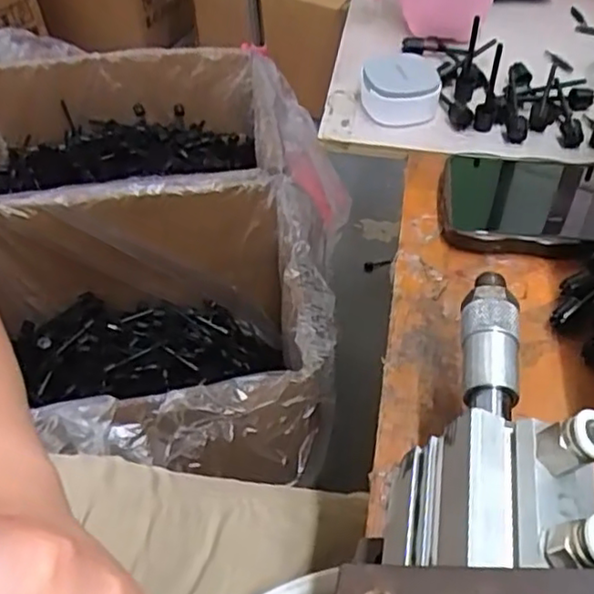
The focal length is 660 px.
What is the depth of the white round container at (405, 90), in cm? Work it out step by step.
Endpoints: (360, 88), (441, 88)
Physical span: about 5.9 cm
Span in the image = 441 - 360 = 81 px
Depth = focal length * physical span / span in the image = 660 * 5.9 / 81 = 48.1 cm
